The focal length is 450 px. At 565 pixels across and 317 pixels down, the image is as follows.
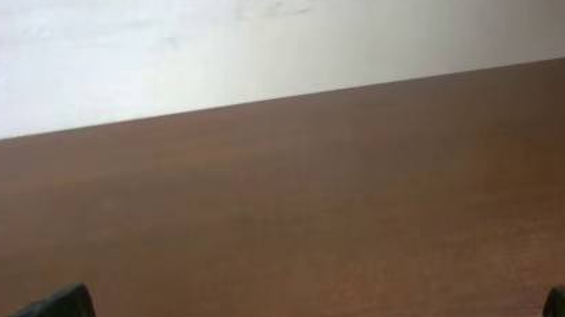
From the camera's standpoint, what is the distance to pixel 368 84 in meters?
0.620

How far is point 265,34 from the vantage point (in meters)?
0.580

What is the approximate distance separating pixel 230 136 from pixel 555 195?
0.350 meters

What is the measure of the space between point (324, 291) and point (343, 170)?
15.7 cm

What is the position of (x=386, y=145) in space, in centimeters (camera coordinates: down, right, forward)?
(-1.4, 11.2, 47.9)

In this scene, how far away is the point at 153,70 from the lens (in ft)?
1.960

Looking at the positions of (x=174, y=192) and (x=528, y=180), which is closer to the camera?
(x=528, y=180)

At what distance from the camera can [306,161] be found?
474mm

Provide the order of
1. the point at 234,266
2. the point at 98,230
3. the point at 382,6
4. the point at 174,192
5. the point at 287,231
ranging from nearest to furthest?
the point at 234,266 → the point at 287,231 → the point at 98,230 → the point at 174,192 → the point at 382,6

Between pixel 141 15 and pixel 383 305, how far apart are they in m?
0.448

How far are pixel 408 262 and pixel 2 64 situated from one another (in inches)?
21.43

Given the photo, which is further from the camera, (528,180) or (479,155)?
(479,155)

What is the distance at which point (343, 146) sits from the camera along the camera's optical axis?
19.28 inches

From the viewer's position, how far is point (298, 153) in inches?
19.34

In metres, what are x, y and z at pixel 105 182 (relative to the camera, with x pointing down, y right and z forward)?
(0.026, -0.189, 0.498)

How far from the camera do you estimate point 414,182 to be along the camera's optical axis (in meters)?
0.415

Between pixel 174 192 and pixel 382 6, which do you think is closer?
pixel 174 192

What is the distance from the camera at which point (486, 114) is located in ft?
1.661

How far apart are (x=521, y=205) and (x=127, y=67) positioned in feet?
1.592

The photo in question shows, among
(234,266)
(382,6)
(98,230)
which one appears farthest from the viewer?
(382,6)

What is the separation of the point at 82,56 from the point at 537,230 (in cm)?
54.4

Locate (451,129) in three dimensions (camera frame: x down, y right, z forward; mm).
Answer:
(-32, 187, 486)

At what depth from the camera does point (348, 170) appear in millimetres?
447
